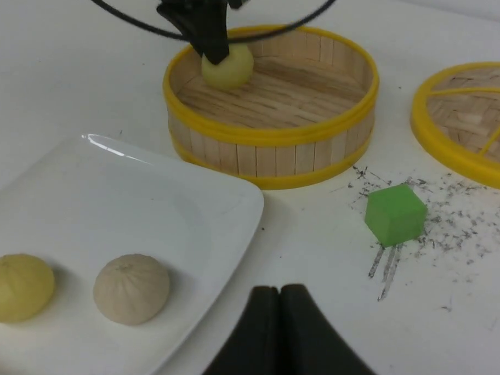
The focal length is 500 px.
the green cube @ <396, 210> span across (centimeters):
5.1
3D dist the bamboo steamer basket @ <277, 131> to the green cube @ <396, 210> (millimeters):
121
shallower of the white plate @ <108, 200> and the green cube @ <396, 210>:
green cube
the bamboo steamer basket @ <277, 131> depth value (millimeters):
435
